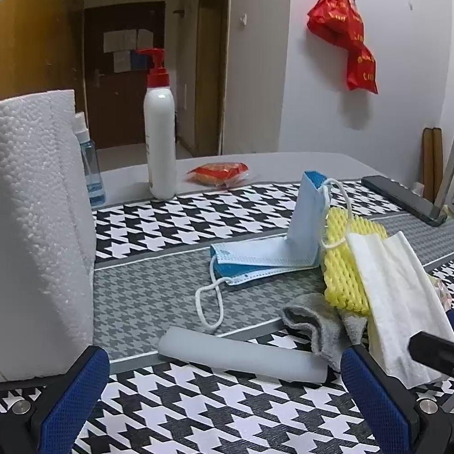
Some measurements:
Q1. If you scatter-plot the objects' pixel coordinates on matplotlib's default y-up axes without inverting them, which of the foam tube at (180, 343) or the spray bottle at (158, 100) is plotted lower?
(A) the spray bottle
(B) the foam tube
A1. A

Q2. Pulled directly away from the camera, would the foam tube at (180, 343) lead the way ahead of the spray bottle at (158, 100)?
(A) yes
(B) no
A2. B

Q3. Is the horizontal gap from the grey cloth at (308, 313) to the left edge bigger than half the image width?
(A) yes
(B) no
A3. A

